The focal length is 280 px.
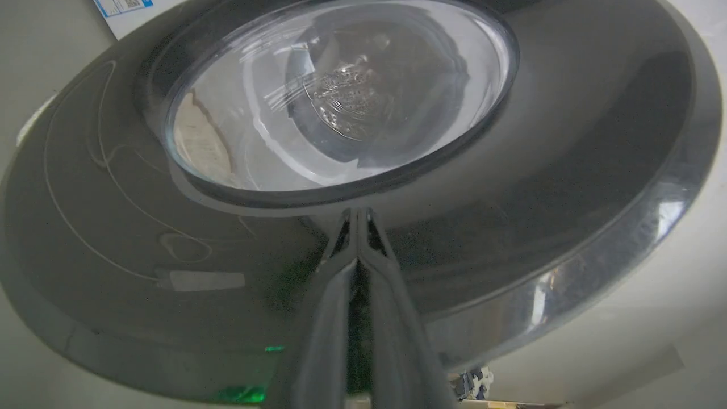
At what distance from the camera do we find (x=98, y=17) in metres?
0.460
